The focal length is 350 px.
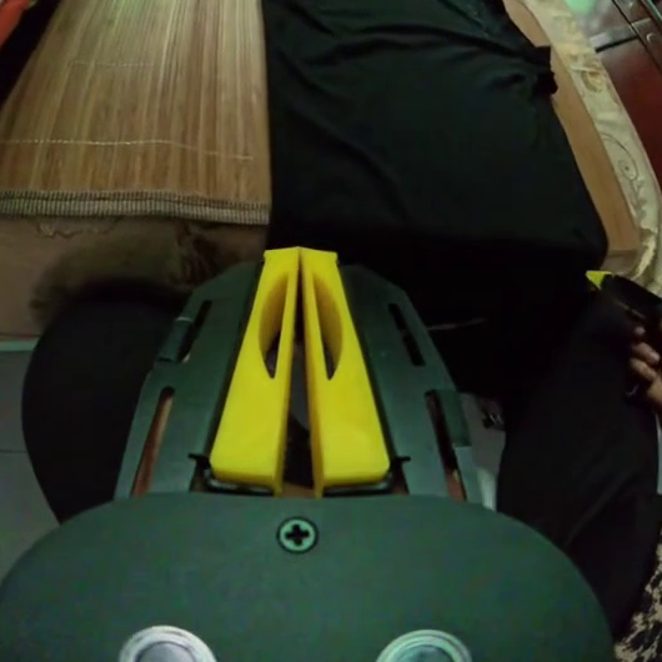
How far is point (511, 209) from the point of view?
354 millimetres

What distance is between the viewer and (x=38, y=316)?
0.189 metres

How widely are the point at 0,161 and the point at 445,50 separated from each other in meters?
0.503

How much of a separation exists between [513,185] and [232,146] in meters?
0.331

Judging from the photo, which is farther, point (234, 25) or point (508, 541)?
point (234, 25)

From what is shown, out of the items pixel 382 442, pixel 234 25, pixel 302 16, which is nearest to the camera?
pixel 382 442

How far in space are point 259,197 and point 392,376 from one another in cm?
17.4

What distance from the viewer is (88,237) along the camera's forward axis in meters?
0.169

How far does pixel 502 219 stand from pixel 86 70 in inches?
15.91

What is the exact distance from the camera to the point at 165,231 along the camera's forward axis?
189 mm

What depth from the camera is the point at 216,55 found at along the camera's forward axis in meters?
0.207

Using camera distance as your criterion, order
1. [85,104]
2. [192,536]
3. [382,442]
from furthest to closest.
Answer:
[85,104]
[382,442]
[192,536]

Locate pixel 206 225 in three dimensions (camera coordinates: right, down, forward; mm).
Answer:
(-76, -63, 199)

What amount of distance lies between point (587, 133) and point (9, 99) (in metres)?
0.976

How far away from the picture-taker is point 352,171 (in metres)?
0.251

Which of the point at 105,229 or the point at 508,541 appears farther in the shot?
the point at 105,229

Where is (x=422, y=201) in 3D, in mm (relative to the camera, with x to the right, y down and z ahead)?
(81, -108, 284)

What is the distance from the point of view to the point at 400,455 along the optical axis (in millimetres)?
71

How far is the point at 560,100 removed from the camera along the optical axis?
0.560m

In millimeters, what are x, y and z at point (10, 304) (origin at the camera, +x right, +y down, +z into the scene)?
(-212, -7, 173)

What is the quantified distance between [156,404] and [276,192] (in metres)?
0.183

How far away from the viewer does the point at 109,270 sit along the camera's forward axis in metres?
0.187

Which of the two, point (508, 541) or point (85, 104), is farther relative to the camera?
point (85, 104)
